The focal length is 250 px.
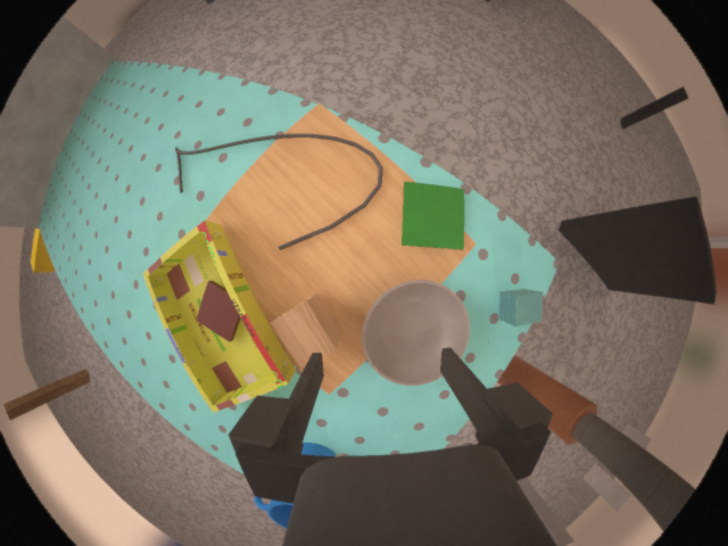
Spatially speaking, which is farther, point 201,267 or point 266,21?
point 266,21

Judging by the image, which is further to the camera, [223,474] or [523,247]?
[223,474]

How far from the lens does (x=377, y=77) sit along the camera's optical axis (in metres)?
0.97

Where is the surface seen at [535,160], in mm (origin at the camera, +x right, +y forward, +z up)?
(913, 998, 598)

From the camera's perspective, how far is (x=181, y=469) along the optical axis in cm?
104.9

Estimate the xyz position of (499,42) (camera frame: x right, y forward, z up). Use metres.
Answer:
(0.922, 0.957, 1.563)

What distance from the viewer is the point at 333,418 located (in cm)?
26.5

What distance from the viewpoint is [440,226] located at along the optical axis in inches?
9.92

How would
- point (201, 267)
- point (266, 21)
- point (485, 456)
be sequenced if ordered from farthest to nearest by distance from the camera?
point (266, 21)
point (201, 267)
point (485, 456)

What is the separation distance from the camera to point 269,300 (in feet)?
0.84

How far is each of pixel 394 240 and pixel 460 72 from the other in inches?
54.53

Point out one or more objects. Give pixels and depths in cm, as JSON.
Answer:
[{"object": "bowl", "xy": [414, 331], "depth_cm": 25.7}, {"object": "tray", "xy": [199, 342], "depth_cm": 25.5}, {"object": "block", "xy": [307, 330], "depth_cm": 20.4}, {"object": "tile", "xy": [432, 216], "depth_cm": 25.1}]

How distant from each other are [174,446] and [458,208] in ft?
6.76

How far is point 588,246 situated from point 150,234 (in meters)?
1.61

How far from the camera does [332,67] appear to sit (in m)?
0.96

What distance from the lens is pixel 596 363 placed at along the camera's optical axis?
105.9cm

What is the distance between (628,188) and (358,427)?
232.5cm

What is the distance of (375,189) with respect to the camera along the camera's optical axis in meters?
0.25
